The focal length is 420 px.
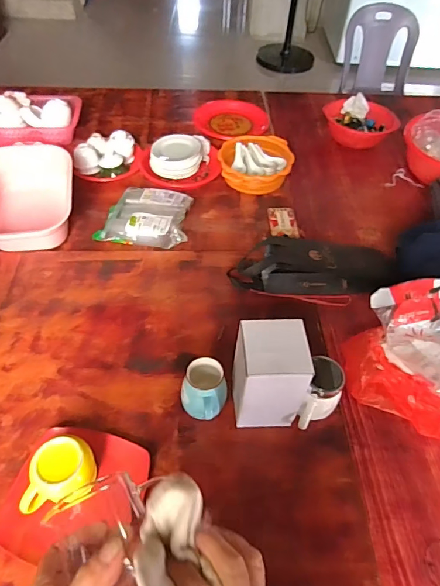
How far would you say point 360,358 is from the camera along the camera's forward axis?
84.5cm

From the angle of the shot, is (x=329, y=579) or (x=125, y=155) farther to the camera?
(x=125, y=155)

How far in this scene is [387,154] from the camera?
4.541 feet

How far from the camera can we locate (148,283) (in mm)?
1002

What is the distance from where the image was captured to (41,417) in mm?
790

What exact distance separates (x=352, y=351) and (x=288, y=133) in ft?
2.988

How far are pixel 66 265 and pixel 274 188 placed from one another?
62.1 cm

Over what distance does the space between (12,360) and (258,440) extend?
0.517m

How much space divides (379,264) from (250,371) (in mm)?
505

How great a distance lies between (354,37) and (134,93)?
115.4 centimetres

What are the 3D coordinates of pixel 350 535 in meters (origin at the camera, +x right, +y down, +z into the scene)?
(0.210, 0.390, 0.681)

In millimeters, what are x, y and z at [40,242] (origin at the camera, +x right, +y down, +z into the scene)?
(-453, -126, 1067)

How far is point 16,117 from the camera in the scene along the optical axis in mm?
1373

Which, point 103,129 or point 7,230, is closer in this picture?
point 7,230

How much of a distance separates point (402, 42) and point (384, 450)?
2.000 m

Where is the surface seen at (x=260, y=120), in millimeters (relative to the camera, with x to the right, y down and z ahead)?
(143, -616, 1515)

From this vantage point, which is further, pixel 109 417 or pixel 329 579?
pixel 109 417

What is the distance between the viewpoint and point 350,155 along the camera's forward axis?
4.587 feet

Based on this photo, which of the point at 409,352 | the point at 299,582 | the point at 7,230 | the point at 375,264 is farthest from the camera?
the point at 7,230

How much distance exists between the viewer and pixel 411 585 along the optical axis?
64.9cm

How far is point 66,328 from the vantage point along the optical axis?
35.79 inches

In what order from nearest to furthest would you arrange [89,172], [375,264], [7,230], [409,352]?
1. [409,352]
2. [375,264]
3. [7,230]
4. [89,172]

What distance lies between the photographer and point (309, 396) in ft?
2.424
